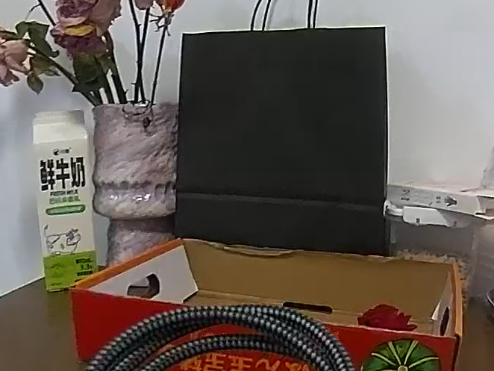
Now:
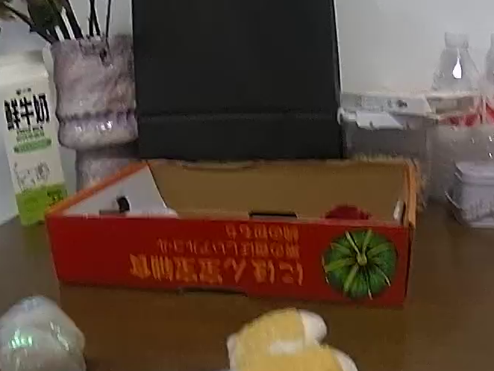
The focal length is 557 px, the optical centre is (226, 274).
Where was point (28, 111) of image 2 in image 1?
[64, 173]
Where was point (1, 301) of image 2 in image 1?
[20, 366]
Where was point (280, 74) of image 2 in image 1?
[328, 160]
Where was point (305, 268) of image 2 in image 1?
out of view
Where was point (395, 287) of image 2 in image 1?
out of view
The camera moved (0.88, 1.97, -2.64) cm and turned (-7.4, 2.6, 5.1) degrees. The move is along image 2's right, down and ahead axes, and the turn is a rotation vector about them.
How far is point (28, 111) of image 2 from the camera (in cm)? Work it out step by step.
Match in image 1: (64, 173)
Lens distortion: too large to triangulate
Estimated depth ≈ 68.5 cm
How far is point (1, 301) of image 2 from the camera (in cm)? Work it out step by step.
Match in image 1: (20, 366)
Lens distortion: too large to triangulate
Estimated depth ≈ 50.9 cm
